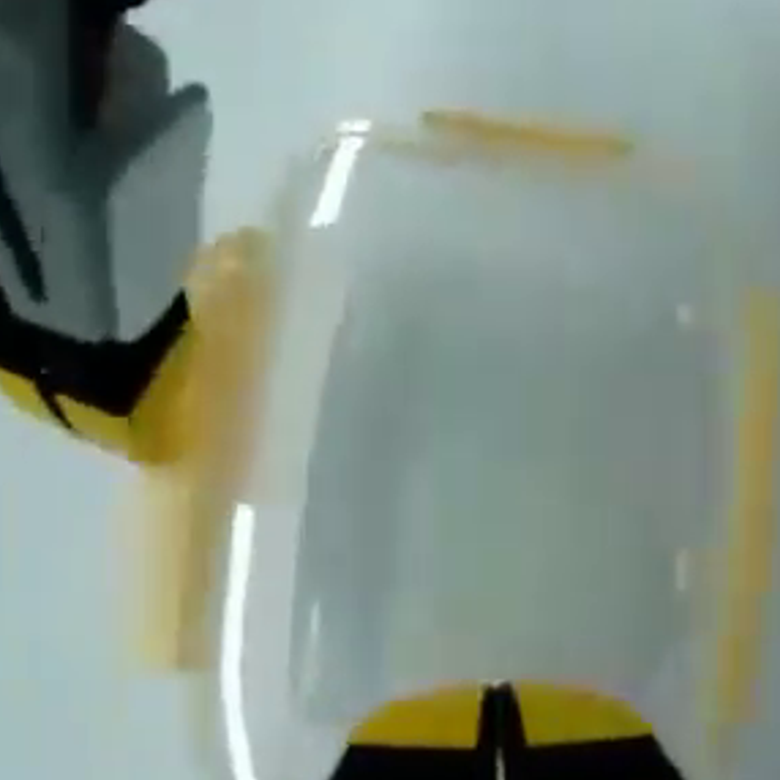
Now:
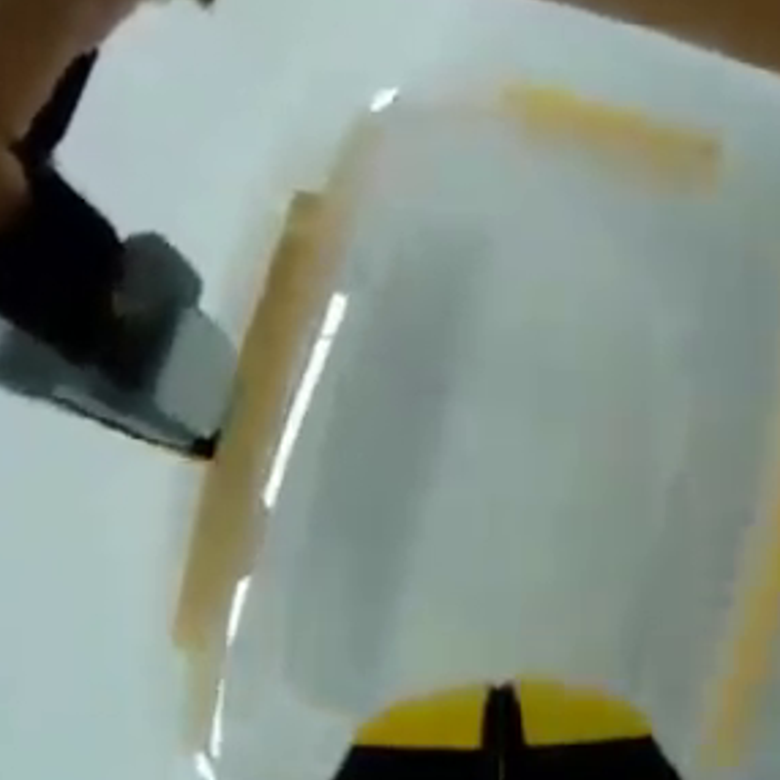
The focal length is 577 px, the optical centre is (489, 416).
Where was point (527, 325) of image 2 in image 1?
[467, 328]
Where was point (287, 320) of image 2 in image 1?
[246, 350]
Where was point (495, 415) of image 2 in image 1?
[446, 415]
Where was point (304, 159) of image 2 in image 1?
[240, 198]
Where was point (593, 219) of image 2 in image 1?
[519, 223]
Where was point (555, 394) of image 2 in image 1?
[500, 388]
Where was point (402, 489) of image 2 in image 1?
[367, 494]
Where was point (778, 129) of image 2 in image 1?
[691, 116]
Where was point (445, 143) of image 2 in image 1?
[376, 171]
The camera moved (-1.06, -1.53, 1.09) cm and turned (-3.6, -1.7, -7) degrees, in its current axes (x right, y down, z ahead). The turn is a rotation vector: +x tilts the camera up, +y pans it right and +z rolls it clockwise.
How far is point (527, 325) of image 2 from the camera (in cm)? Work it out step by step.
Same point in image 1: (467, 328)
Lens distortion: small
Corrected for the turn = (467, 328) rotated by (3.6, 1.7, 7) degrees = (497, 290)
Parallax in y = 290 − 325 = -35 px
Pixels from centre = 290 − 416 = -126 px
Depth = (focal length × move down − pixels from centre × move ahead) ÷ parallax = (577 × (-1.53) − (-126) × 1.09) ÷ (-35) = (-882.81 − (-137.34)) ÷ (-35) = -745.47 ÷ (-35) = 21.3 cm
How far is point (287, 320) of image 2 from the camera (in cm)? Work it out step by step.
Same point in image 1: (246, 350)
Lens distortion: too large to triangulate
Depth by eye ≈ 20.2 cm
